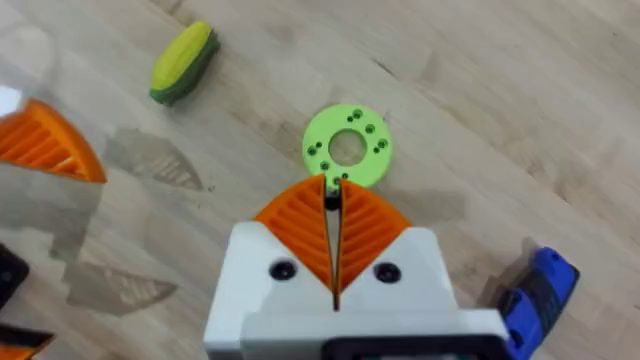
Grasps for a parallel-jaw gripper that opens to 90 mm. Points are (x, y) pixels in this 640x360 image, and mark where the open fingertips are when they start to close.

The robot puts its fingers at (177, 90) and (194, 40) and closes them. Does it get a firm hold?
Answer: No

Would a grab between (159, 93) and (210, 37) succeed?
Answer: No

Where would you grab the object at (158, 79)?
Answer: [[147, 55], [222, 75]]

